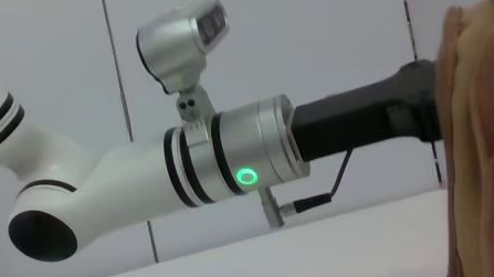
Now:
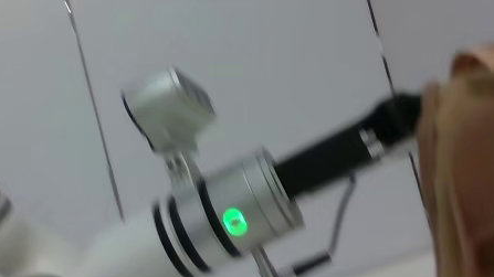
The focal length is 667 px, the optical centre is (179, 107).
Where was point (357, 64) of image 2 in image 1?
[374, 5]
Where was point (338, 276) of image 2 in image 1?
[338, 211]
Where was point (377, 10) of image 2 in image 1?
out of view
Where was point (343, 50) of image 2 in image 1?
out of view
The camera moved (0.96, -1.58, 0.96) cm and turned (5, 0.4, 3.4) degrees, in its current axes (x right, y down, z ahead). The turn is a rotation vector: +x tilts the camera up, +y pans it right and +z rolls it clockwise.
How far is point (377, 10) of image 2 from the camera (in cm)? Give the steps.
Match in image 1: out of view, so can't triangulate
Depth by eye ≈ 92.8 cm
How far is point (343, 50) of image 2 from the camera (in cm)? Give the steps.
Match in image 1: out of view, so can't triangulate
Depth by eye ≈ 92.1 cm
